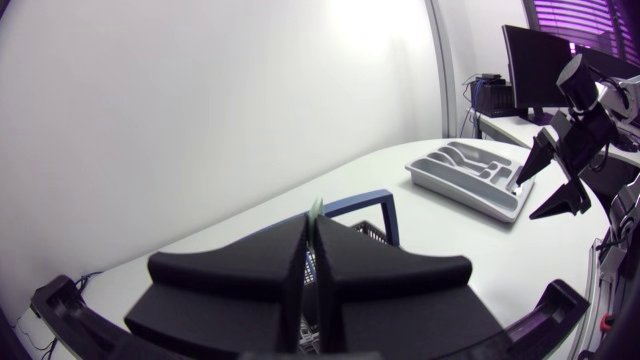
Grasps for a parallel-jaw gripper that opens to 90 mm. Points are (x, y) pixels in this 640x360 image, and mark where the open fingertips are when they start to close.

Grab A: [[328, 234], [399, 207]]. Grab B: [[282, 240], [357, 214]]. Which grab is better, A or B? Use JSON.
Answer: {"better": "A", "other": "finger_hits_object"}

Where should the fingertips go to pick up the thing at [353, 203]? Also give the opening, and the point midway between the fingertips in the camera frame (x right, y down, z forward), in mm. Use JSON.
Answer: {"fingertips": [[326, 226], [399, 206]], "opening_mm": 90, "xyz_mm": [61, 62, 250]}

